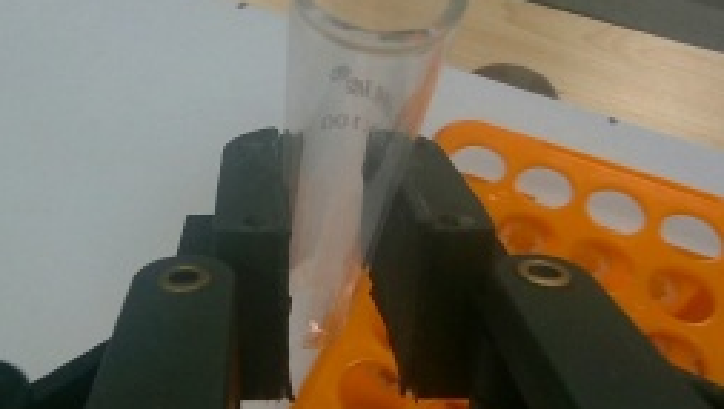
The estimated depth of the orange rack at <665, 261> from the camera is 19.9 cm.
The spot at pixel <50, 67> lies at a distance from the spot at pixel <616, 190> of about 27.0 cm.
Measured from the camera, the test tube at <362, 115> is 7.1 cm away.
The spot at pixel <21, 181> is at a depth of 26.1 cm.
From the viewpoint, the spot at pixel <616, 190> is farther than the spot at pixel <716, 347> by approximately 3.3 cm.
Comparing how far the spot at pixel <465, 81> and the spot at pixel <582, 278> are from the camera, the nearer is the spot at pixel <582, 278>.
The nearer to the camera, of the spot at pixel <50, 67> and the spot at pixel <636, 218>, is the spot at pixel <636, 218>.
